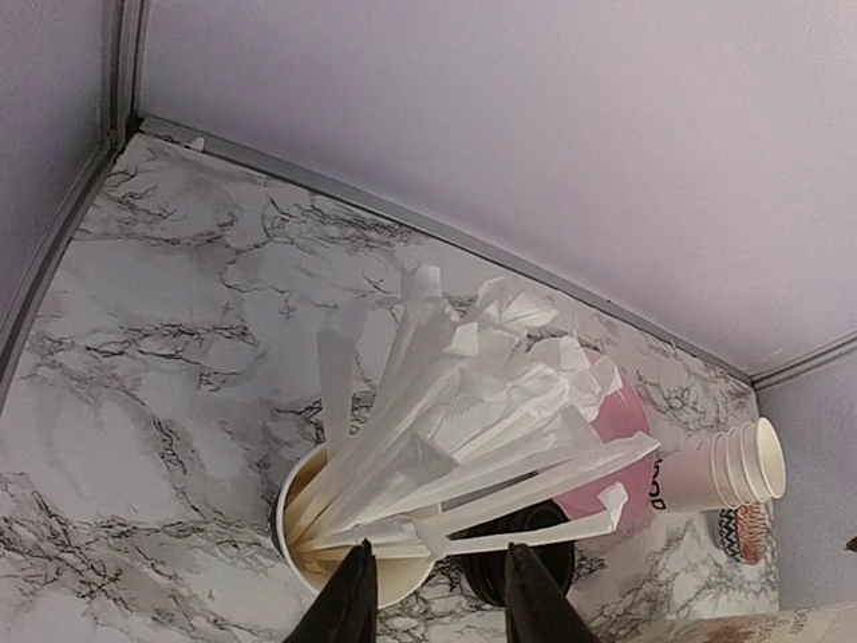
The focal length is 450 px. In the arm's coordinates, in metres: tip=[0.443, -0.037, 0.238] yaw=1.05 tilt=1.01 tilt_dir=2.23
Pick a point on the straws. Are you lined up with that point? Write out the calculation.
Straws: pixel (455, 427)
Going straight down, the gripper lands at: (293, 547)
Offset right in the image ~ 0.026 m
Offset up in the image ~ 0.044 m
Image right, in the arm's axes = (cos(yaw), sin(yaw)) = (cos(1.05), sin(1.05)) = (0.498, 0.867)
Image up, in the arm's axes = (-sin(yaw), cos(yaw)) = (-0.867, 0.498)
Move = offset right * image right + offset up * image up = 0.026 * (0.498, 0.867) + 0.044 * (-0.867, 0.498) = (-0.025, 0.044) m
Goal = tip + move = (0.443, -0.037) + (-0.025, 0.044) = (0.418, 0.007) m
Length of the move = sqrt((-0.025)**2 + 0.044**2) = 0.051 m
Lined up (within 0.02 m)? 0.051 >= 0.02, so no
